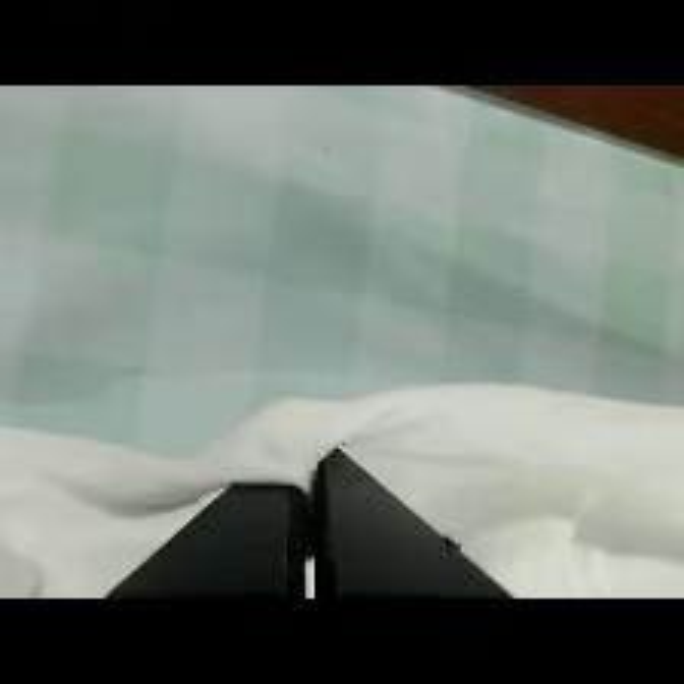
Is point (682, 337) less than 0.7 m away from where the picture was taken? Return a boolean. True
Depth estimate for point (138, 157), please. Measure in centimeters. About 25.6 cm
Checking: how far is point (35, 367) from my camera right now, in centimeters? About 24.0 cm
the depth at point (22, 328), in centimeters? About 24.0 cm
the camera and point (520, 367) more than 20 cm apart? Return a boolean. True
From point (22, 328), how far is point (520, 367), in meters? About 0.194 m
